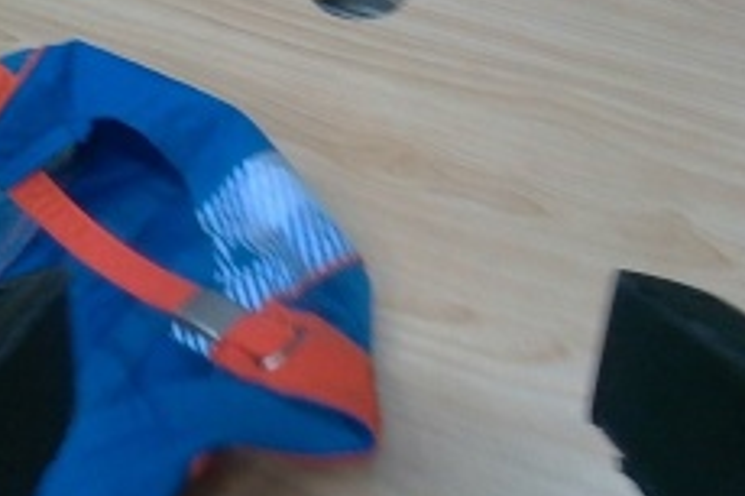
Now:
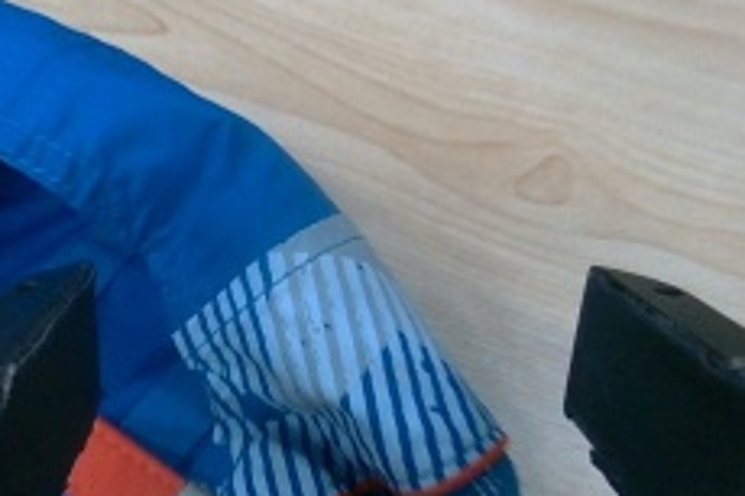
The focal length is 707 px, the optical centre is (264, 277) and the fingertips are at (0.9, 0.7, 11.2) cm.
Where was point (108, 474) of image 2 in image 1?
[160, 284]
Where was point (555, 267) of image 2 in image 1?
[406, 206]
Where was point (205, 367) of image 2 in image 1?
[212, 231]
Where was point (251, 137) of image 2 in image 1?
[238, 115]
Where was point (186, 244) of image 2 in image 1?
[206, 166]
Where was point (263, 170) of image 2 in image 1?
[244, 130]
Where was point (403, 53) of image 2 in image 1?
[326, 103]
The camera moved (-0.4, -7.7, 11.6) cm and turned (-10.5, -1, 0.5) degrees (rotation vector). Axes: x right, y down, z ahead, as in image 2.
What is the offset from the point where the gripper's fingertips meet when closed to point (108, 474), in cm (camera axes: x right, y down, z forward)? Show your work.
In image 1: (160, 284)
Lens distortion: small
With the camera's turn undone = (160, 284) rotated by (10.5, 1, -0.5) degrees = (171, 154)
Shift in y = 154 - 474 = -320 px
Pixels from centre = 154 - 277 = -123 px
Depth = (focal length * move down - pixels from centre * move ahead) / shift = (707 * (-7.7) - (-123) * 11.6) / (-320) = (-5443.9 - (-1426.8)) / (-320) = -4017.1 / (-320) = 12.6 cm
Right of the camera = (x - centre x) * depth / focal length = (108 - 264) * 12.6 / 707 = -2.8 cm
Down from the camera = (y - centre y) * depth / focal length = (474 - 277) * 12.6 / 707 = 3.5 cm
From the fingertips = (right, down, depth) - fingertips = (-2.8, 3.5, 12.6) - (0.9, 0.7, 11.2) = (-3.7, 2.8, 1.4) cm
Between the fingers? no
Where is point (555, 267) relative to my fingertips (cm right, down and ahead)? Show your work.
In image 1: (406, 206)
Lens distortion: small
With the camera's turn undone = (406, 206) rotated by (10.5, 1, -0.5) degrees = (423, 69)
Shift in y = 69 - 267 = -198 px
Pixels from centre = 69 - 277 = -208 px
Depth = (focal length * move down - pixels from centre * move ahead) / shift = (707 * (-7.7) - (-208) * 11.6) / (-198) = (-5443.9 - (-2412.8)) / (-198) = -3031.1 / (-198) = 15.3 cm
Right of the camera = (x - centre x) * depth / focal length = (555 - 264) * 15.3 / 707 = 6.3 cm
Down from the camera = (y - centre y) * depth / focal length = (267 - 277) * 15.3 / 707 = -0.2 cm
From the fingertips = (right, down, depth) - fingertips = (6.3, -0.2, 15.3) - (0.9, 0.7, 11.2) = (5.4, -0.9, 4.1) cm
Between the fingers? no
